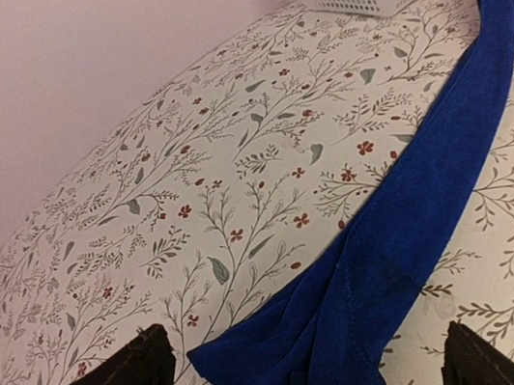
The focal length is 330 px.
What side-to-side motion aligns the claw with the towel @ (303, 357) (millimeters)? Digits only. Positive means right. -2
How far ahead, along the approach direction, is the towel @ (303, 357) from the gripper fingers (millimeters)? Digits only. 59
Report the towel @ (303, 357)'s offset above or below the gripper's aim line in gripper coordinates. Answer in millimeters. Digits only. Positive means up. -96
